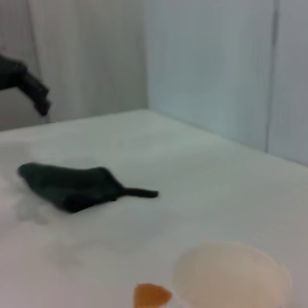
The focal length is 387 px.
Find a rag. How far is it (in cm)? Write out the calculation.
Position in the image: (72, 186)
Edges: (29, 186), (158, 194)
Apparent size = √((158 - 29)² + (194 - 186)²) = 129 px
Real size ≈ 16.7 cm
Distance from the camera = focal length · real size / apparent size = 387 · 16.7 / 129 = 50.1 cm
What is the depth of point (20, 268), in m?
0.370
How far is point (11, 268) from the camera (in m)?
0.371
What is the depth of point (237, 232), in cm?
42.5
